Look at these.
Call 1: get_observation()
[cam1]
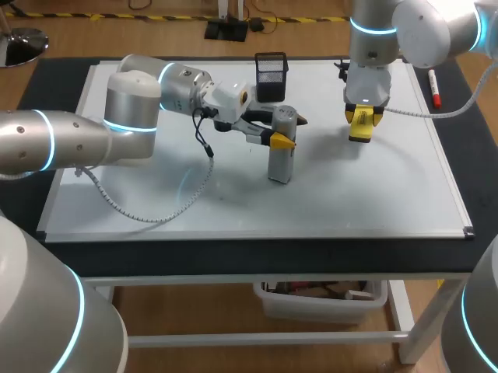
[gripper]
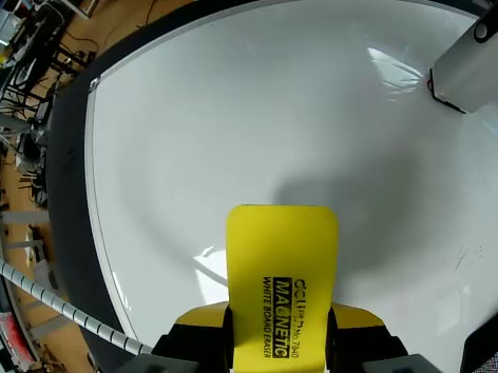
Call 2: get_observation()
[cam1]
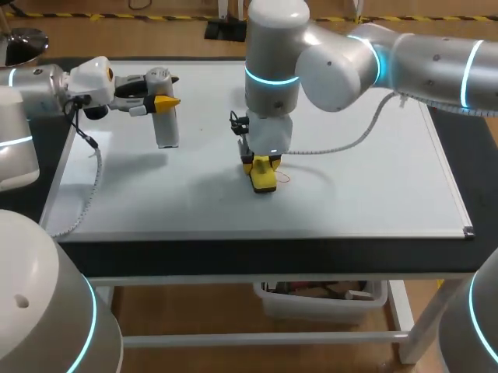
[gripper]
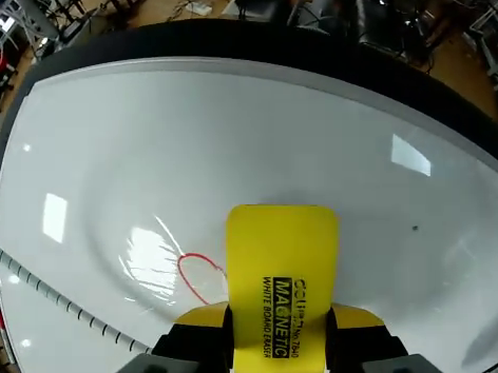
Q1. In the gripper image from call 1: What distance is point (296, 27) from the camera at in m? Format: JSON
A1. {"estimate_m": 0.173}

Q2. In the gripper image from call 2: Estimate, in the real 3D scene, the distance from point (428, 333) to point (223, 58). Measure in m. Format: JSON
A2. {"estimate_m": 0.278}

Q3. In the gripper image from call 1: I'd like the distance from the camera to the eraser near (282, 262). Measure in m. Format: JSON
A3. {"estimate_m": 0.086}

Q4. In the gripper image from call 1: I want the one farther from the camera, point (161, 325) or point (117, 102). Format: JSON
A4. {"estimate": "point (117, 102)"}

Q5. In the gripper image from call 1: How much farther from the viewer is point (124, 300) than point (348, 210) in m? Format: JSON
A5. {"estimate_m": 0.034}

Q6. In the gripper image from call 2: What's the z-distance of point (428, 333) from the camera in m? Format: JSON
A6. {"estimate_m": 0.104}

